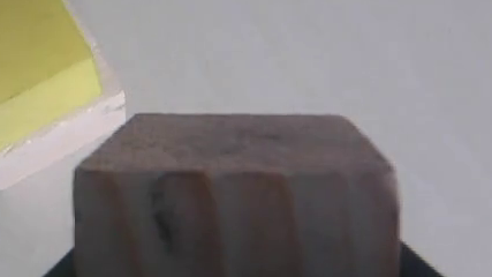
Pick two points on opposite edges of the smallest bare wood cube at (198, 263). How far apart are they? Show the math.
Physical size ~ 4.6 cm
Edges: (75, 263), (398, 263)
Size in pixels = 398 - 75 = 323 px
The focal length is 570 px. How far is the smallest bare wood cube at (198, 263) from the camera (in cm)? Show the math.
Distance from the camera = focal length * physical size / size in pixels = 570 * 4.6 / 323 = 8.1 cm
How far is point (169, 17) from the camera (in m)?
0.368
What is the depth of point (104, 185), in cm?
7.8
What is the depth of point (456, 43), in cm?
39.9
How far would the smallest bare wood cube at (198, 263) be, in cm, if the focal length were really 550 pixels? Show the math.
Distance from the camera = focal length * physical size / size in pixels = 550 * 4.6 / 323 = 7.8 cm
